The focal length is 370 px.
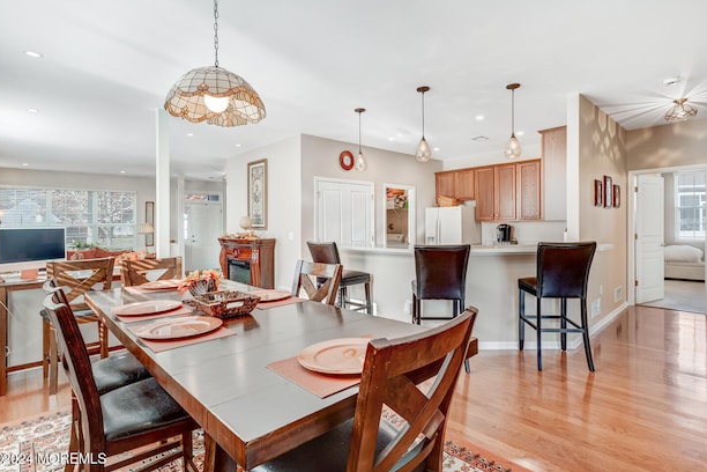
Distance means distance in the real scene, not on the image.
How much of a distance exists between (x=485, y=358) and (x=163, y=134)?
397 cm

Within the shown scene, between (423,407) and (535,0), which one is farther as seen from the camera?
(535,0)

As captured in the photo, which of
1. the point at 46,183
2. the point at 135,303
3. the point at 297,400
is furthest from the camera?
the point at 46,183

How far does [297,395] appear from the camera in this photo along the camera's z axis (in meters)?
0.93

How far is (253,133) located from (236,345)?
4.25m

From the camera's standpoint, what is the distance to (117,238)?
8.93 metres

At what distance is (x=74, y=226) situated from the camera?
8406 millimetres

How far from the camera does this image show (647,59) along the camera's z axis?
2.83 meters

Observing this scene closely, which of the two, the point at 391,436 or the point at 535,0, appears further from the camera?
the point at 535,0

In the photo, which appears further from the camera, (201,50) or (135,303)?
(201,50)

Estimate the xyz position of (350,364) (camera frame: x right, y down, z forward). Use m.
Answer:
(-0.01, 0.38, 1.08)

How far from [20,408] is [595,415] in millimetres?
3703

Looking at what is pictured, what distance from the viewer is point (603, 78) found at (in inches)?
125

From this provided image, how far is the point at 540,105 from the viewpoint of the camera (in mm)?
3874

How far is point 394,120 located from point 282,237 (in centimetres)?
228

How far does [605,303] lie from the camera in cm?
427

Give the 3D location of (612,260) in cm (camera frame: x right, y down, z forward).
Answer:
(323, 31, 451)

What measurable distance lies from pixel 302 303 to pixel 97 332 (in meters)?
2.51

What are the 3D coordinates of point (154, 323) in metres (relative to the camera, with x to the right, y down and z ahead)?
(-0.84, 0.37, 1.55)

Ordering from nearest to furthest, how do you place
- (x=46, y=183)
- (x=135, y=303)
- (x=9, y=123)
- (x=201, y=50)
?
1. (x=135, y=303)
2. (x=201, y=50)
3. (x=9, y=123)
4. (x=46, y=183)

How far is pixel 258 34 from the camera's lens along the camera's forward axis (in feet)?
8.00

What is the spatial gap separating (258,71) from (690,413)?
12.7ft

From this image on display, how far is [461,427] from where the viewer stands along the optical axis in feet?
7.15
